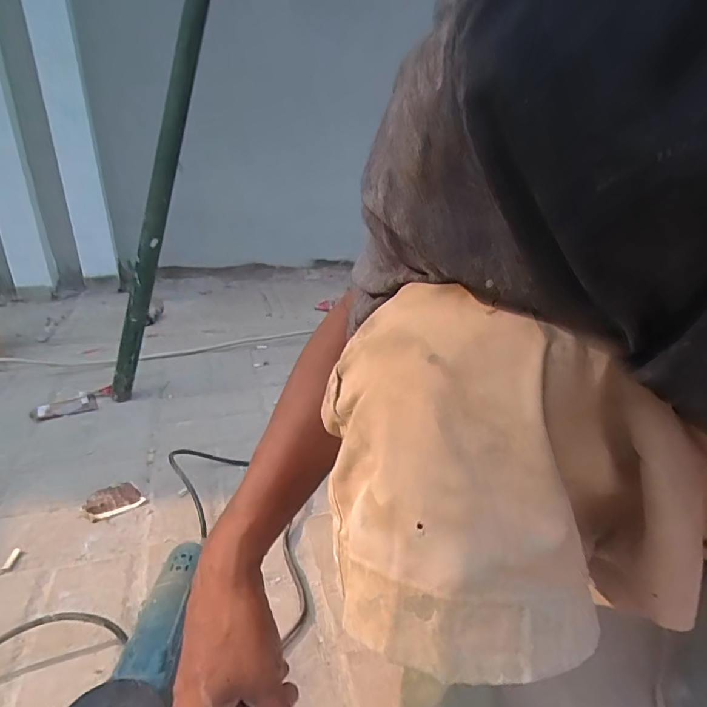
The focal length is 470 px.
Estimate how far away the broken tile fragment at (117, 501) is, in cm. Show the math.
Edge pixels: (82, 511), (140, 491)
True span ≈ 9.6 cm
Span in pixels = √((140 − 82)² + (511 − 491)²) = 61 px
Depth = focal length × true span / span in pixels = 470 × 9.6 / 61 = 74.0 cm
